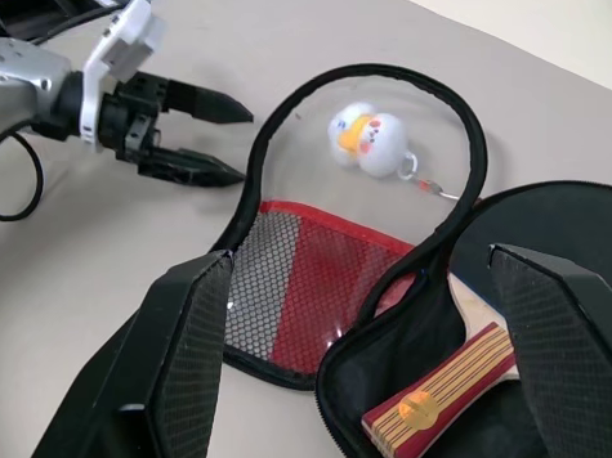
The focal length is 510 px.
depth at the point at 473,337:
29.0 cm.
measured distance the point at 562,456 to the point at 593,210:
32.4 cm.
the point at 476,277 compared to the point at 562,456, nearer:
The point at 562,456.
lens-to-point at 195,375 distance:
7.6 cm.
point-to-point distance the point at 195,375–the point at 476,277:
27.5 cm.
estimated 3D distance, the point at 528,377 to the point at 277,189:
32.5 cm.
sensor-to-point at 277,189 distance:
40.4 cm.
